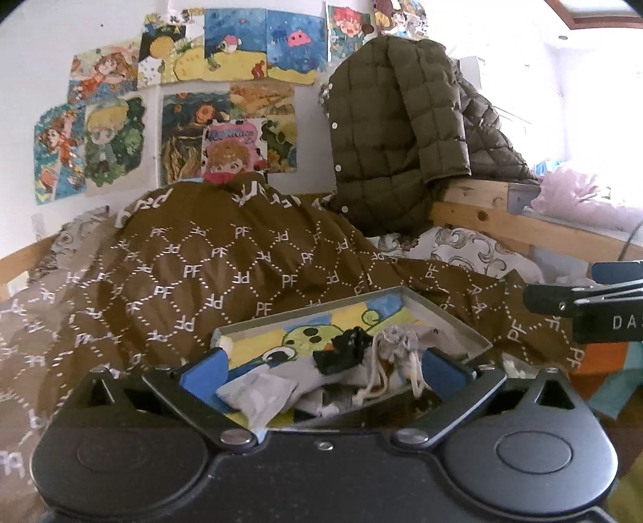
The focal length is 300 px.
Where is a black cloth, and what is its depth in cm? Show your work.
Position in the image: (342, 352)
Opposite edges: (316, 368), (372, 336)
Size in the image = sqrt((372 - 316)**2 + (368 - 336)**2) = 64 px
Real size ~ 7.5 cm
Distance from the camera = focal length * real size / size in the image = 300 * 7.5 / 64 = 35.2 cm
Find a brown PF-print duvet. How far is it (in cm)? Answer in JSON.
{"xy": [209, 274], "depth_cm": 53.0}
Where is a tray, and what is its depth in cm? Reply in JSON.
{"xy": [446, 317], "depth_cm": 43.7}
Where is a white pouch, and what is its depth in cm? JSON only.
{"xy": [257, 396], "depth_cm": 30.5}
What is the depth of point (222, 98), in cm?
92.2
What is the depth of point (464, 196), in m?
0.704
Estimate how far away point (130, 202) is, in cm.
89.5
